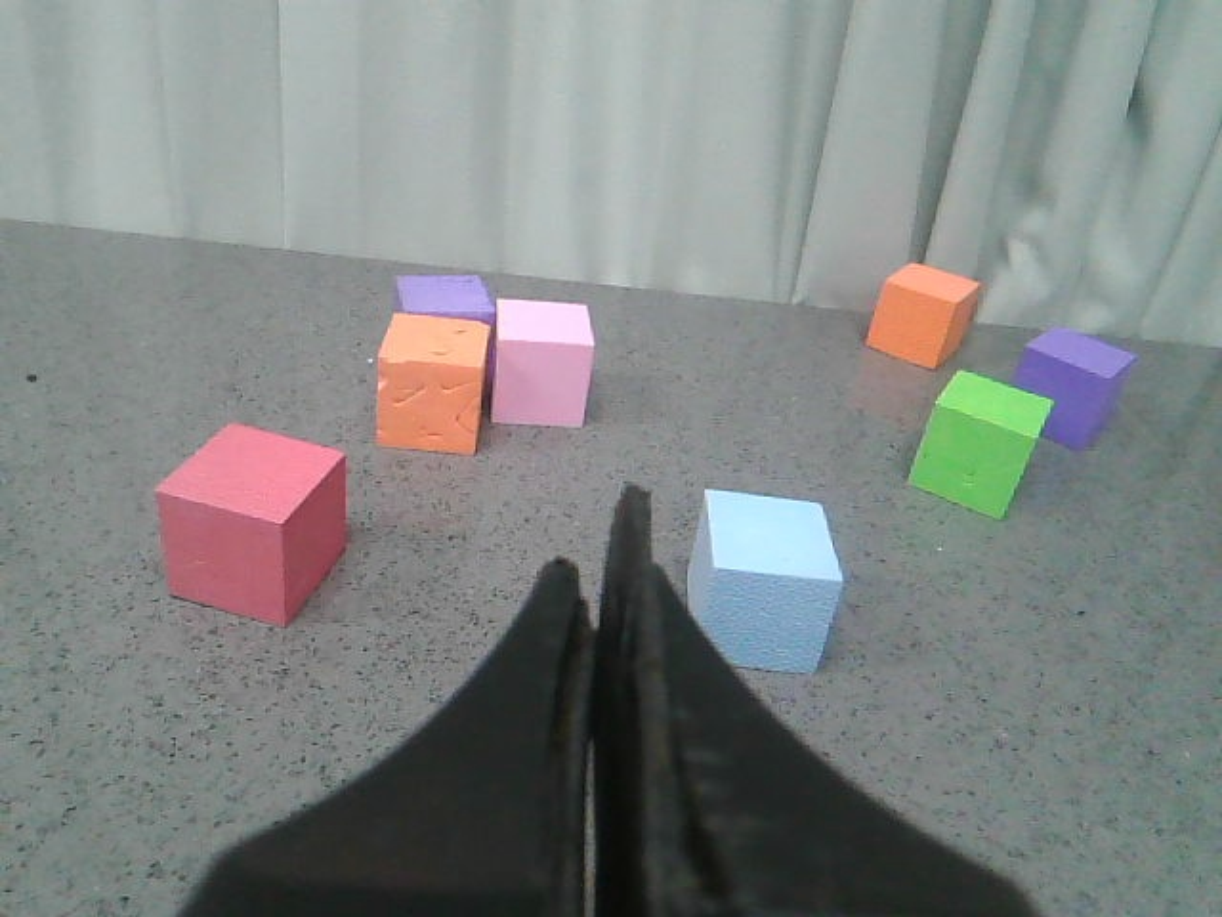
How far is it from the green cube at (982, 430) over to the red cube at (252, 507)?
410 millimeters
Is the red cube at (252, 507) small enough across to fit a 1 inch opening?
No
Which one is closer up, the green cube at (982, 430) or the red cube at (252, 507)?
The red cube
